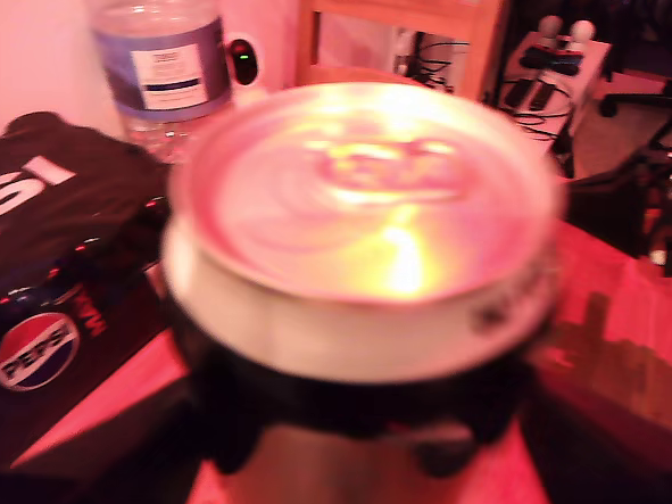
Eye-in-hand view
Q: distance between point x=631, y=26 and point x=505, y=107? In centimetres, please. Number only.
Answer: 153.8
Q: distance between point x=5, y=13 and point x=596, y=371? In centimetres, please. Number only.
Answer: 67.5
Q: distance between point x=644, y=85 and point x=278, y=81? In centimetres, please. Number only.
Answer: 234.3
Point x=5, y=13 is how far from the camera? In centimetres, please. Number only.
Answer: 53.9
